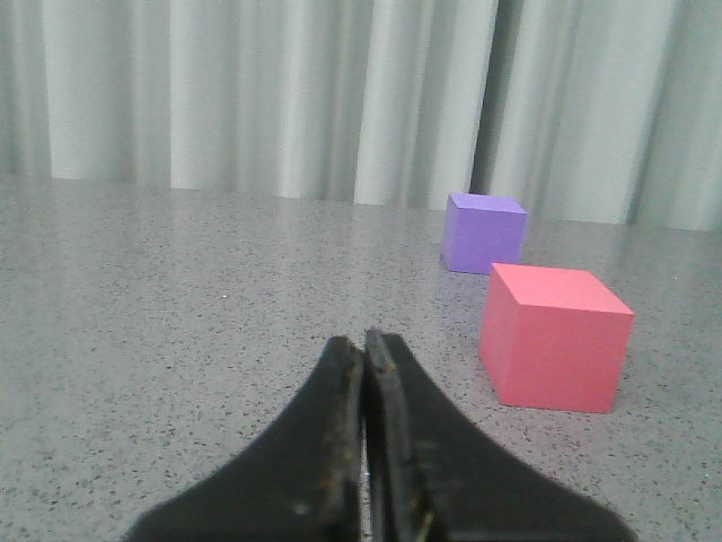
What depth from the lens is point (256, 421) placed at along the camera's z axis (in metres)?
0.269

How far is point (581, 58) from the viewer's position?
2.256 ft

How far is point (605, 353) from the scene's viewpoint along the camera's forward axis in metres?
0.291

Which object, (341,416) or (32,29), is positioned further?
(32,29)

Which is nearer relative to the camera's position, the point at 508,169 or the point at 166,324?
the point at 166,324

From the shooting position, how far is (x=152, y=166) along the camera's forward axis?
72.1cm

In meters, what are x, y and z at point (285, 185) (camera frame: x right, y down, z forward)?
(-0.097, -0.077, 0.708)

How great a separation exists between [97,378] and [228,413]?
77 millimetres

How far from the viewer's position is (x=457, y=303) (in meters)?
0.430

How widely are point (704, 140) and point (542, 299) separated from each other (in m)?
0.566

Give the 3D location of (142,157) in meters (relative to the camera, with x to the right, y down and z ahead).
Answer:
(-0.284, -0.114, 0.721)

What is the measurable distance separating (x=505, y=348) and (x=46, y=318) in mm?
279

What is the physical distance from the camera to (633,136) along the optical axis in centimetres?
69.0

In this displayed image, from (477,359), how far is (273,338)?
12.9 cm

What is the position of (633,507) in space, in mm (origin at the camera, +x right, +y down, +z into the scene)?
(116, 111, 238)

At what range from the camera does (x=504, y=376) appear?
11.77 inches

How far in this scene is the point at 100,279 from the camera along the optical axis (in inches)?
16.24

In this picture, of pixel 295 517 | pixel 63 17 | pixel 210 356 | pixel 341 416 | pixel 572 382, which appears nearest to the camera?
pixel 295 517

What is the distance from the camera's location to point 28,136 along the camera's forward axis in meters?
0.696

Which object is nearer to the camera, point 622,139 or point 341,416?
point 341,416

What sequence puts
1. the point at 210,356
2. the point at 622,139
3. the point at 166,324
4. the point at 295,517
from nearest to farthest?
the point at 295,517 → the point at 210,356 → the point at 166,324 → the point at 622,139

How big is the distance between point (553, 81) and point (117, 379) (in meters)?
0.604

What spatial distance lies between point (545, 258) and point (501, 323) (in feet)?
0.888
